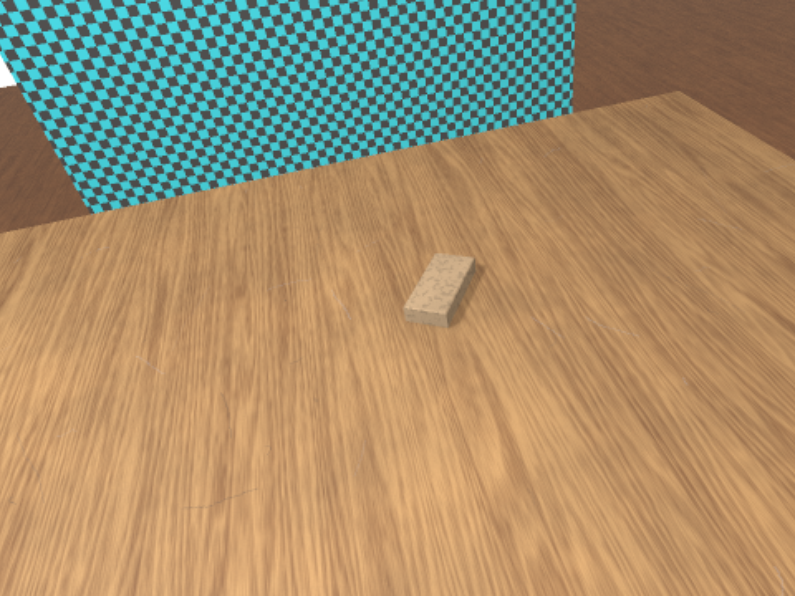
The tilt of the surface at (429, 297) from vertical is 90°.
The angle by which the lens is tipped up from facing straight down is 51°.
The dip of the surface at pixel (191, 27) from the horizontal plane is 90°.
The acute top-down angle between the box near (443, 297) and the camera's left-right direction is 67°.
